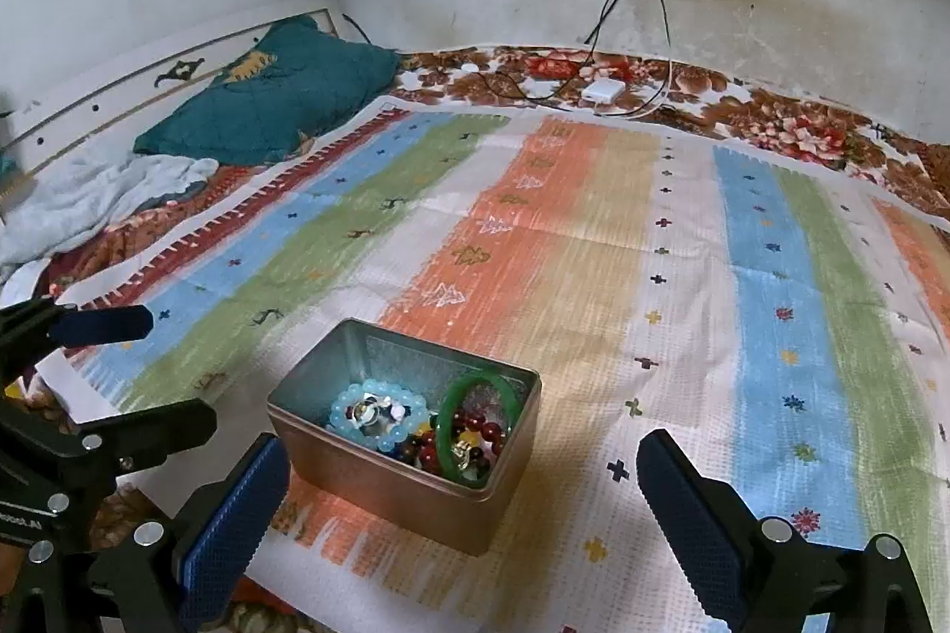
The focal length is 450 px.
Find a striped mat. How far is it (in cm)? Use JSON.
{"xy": [765, 308], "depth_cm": 38.3}
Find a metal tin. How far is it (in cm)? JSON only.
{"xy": [392, 491], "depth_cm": 22.6}
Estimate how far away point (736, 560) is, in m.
0.06
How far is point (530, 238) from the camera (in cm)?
49.4
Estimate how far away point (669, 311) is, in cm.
39.0
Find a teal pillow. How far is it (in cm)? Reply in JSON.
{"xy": [275, 96], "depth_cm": 78.3}
